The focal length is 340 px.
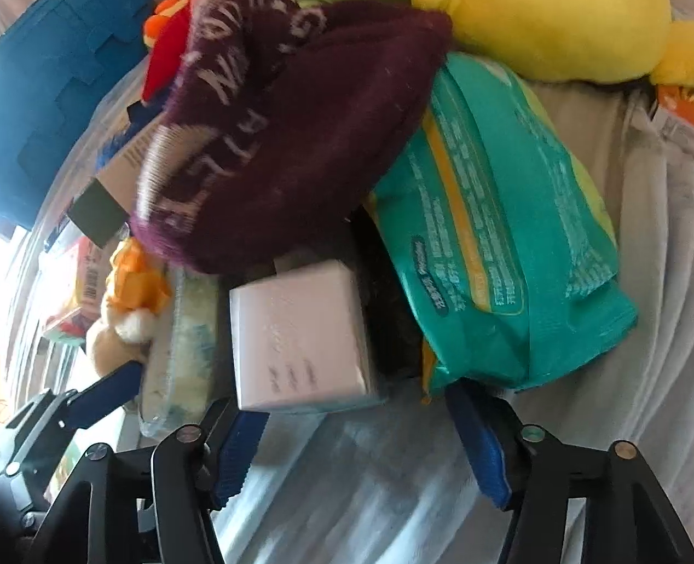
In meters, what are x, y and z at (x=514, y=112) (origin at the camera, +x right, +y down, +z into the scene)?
(0.056, -0.057, 0.093)

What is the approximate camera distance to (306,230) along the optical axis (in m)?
0.088

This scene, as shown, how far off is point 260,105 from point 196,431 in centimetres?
9.8

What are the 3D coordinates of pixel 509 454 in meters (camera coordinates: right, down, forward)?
(0.040, 0.043, 0.068)

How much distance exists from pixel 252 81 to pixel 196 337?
0.299 feet

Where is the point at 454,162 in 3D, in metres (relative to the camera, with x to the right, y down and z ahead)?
(0.030, -0.034, 0.089)

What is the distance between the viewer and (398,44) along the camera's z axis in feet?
0.287

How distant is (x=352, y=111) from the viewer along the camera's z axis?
8.3 cm

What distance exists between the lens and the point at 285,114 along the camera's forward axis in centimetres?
9.1

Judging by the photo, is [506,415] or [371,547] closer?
[506,415]

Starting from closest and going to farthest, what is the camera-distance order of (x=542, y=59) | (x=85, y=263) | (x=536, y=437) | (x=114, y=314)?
(x=536, y=437), (x=542, y=59), (x=114, y=314), (x=85, y=263)

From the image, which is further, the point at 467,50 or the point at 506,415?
the point at 467,50

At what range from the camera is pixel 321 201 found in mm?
85

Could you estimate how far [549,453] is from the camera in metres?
0.063

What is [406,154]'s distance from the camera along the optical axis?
92mm

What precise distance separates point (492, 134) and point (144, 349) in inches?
7.21

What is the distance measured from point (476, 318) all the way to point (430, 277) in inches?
0.63

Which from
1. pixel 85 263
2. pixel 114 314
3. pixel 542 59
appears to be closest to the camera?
pixel 542 59

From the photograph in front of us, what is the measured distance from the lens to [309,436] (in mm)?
131

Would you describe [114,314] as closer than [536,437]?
No

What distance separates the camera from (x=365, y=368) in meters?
0.081

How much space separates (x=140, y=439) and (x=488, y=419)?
0.631ft

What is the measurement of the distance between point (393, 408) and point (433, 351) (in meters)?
0.053
